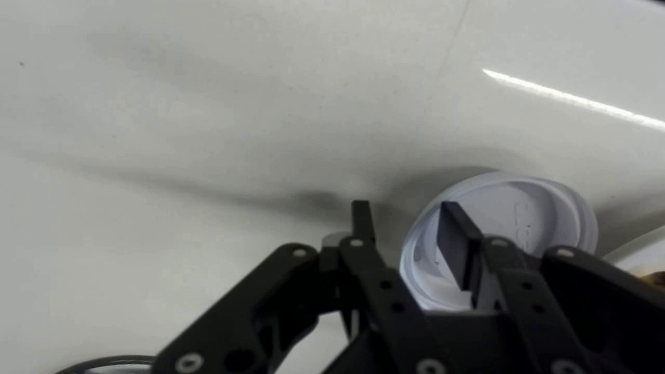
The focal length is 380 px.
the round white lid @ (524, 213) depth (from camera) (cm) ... 16.8
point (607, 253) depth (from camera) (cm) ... 17.9
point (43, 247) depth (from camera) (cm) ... 17.5
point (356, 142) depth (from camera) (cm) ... 14.7
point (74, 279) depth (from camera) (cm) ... 18.5
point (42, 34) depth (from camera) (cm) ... 12.7
